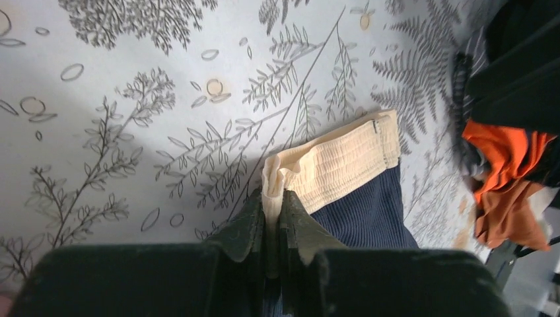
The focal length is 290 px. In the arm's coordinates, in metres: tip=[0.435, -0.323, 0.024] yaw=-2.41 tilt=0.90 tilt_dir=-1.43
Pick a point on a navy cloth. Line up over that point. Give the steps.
Navy cloth: pixel (360, 218)
Going straight down, the gripper lands at: (268, 193)
Error right in the image ≈ 0.062 m
Error up in the image ≈ -0.024 m
Image right, in the arm's axes = (cos(yaw), sin(yaw)) = (cos(-2.41), sin(-2.41)) = (-0.744, -0.668)
Image up, in the arm's axes = (-sin(yaw), cos(yaw)) = (0.668, -0.744)
Move = error right × image right + error up × image up = 0.062 × (-0.744, -0.668) + (-0.024) × (0.668, -0.744) = (-0.062, -0.024) m
Goal = tip + move = (0.435, -0.323) + (-0.062, -0.024) = (0.373, -0.347) m
Distance to move = √((-0.062)² + (-0.024)²) = 0.066 m
Lined up before the move (within 0.02 m)? 0.066 ≥ 0.02, so no
